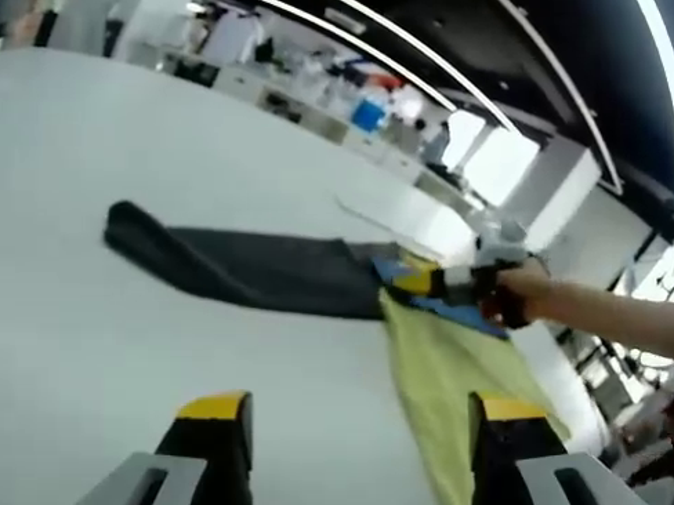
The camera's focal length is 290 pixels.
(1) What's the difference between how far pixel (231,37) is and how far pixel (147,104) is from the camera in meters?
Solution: 1.150m.
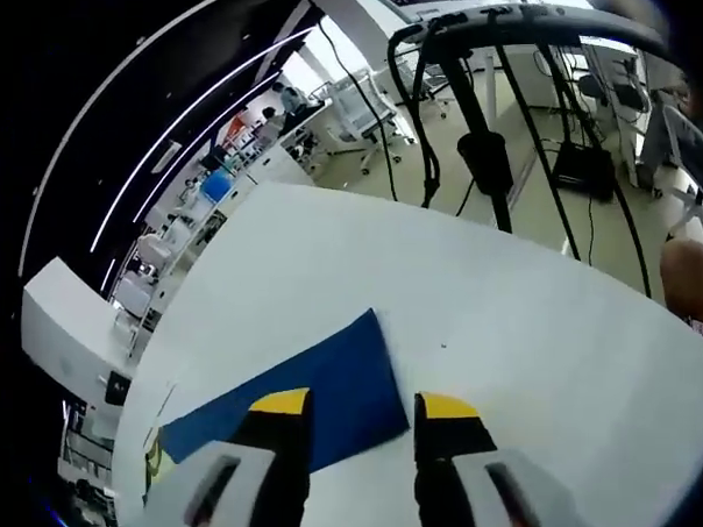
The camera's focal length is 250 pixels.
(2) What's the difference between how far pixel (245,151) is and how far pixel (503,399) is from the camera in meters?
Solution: 4.780m.
